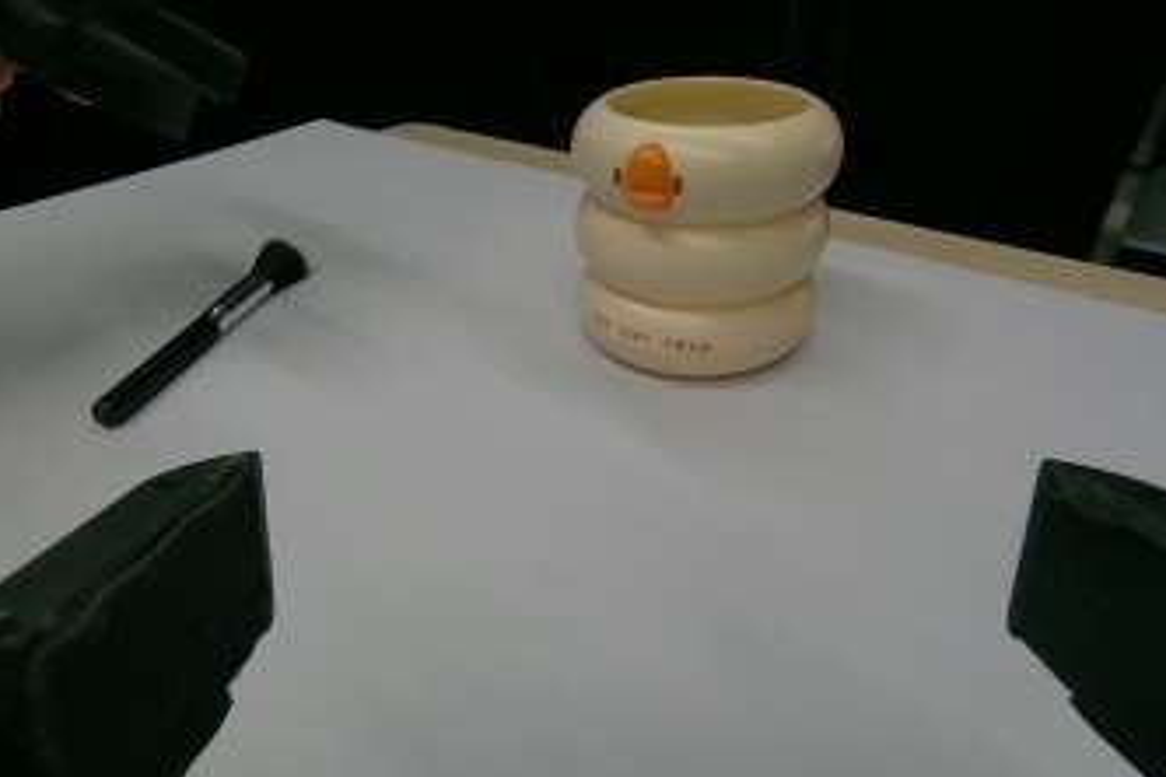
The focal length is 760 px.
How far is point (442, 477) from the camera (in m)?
0.27
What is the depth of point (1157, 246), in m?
1.38
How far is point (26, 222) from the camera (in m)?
0.50
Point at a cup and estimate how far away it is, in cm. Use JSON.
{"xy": [709, 225], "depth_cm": 27.0}
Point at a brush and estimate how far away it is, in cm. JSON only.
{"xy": [197, 344], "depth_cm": 34.3}
